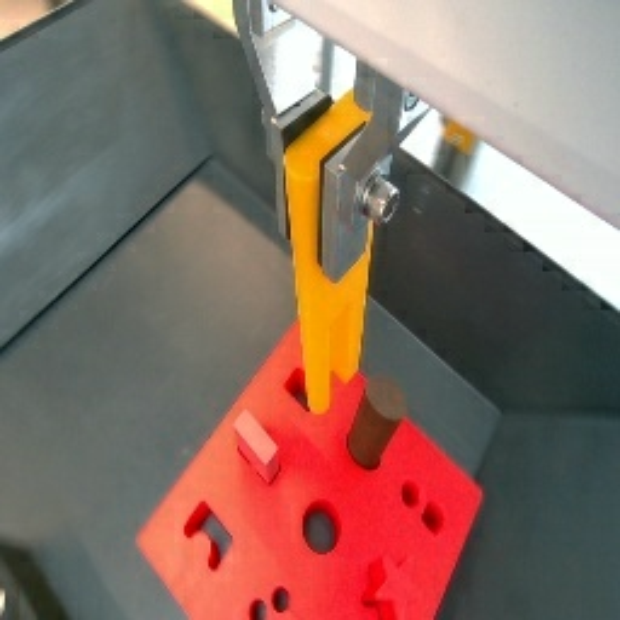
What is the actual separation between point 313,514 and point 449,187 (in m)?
0.290

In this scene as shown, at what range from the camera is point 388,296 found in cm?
48.6

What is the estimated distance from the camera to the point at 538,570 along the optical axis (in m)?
0.321

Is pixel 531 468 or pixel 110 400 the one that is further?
pixel 110 400

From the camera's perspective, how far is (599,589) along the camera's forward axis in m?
0.290

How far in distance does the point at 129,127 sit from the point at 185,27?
0.426 feet

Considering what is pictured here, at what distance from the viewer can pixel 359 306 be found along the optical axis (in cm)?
20.0

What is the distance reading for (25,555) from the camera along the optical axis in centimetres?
36.5

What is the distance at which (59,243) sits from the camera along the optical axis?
473mm

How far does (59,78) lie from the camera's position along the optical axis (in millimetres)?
471

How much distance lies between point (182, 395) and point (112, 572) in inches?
5.73

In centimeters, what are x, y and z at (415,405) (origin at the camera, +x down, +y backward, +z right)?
(8.5, -44.7, 13.3)

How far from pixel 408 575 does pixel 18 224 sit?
19.96 inches

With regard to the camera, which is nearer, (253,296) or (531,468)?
(531,468)

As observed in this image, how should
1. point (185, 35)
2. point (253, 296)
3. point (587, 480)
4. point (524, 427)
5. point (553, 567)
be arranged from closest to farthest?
1. point (553, 567)
2. point (587, 480)
3. point (524, 427)
4. point (253, 296)
5. point (185, 35)

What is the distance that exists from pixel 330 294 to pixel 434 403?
32.3cm

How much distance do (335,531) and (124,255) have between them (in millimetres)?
377

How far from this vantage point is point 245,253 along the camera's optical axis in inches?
20.56

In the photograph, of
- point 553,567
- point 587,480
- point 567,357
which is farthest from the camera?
point 567,357

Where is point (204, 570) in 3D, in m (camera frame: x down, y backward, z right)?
(0.170, -0.325, -0.085)

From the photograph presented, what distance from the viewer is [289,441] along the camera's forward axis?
37.3 cm

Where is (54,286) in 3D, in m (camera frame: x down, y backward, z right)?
(-0.021, -0.471, -0.312)
